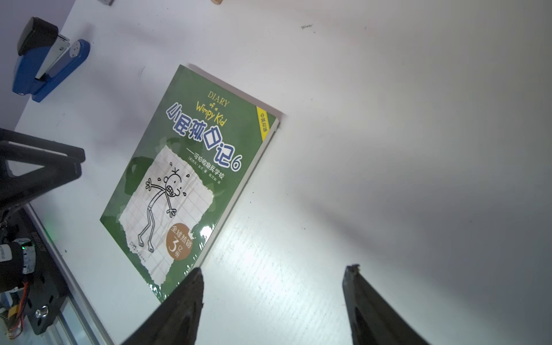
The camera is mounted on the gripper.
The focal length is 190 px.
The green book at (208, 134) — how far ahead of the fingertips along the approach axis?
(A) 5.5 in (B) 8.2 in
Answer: A
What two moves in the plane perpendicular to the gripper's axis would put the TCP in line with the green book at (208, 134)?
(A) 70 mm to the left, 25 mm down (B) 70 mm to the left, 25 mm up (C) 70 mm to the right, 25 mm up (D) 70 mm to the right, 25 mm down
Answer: B
